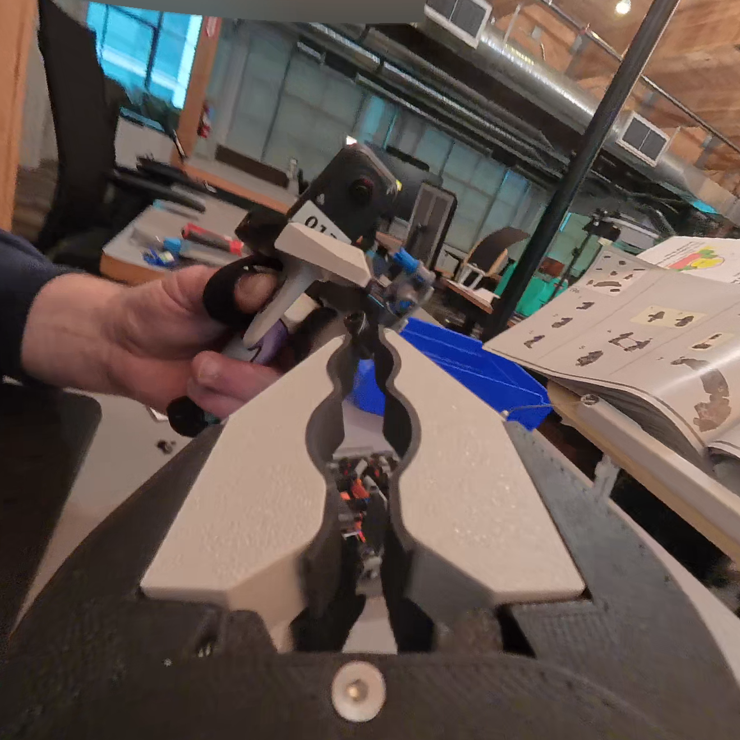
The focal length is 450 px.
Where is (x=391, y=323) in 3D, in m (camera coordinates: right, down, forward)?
(0.007, -0.016, 0.165)

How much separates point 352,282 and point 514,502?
4.17 inches

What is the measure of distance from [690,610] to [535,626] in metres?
0.022

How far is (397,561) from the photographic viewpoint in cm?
7.5

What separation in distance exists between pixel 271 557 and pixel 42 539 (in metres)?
0.268

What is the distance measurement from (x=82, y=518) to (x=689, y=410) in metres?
0.414

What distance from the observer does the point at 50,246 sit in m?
1.185

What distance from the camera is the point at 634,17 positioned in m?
4.318

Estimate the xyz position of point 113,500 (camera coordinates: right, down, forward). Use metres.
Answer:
(-0.183, 0.093, 0.316)

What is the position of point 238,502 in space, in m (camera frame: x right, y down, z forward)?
(-0.022, 0.022, 0.075)

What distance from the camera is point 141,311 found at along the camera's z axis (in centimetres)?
25.8

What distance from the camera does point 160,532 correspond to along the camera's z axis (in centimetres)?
7.0

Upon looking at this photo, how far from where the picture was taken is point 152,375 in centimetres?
26.6

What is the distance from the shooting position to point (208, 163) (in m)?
2.374

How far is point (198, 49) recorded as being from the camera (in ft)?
13.850

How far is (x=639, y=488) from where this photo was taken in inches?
79.77
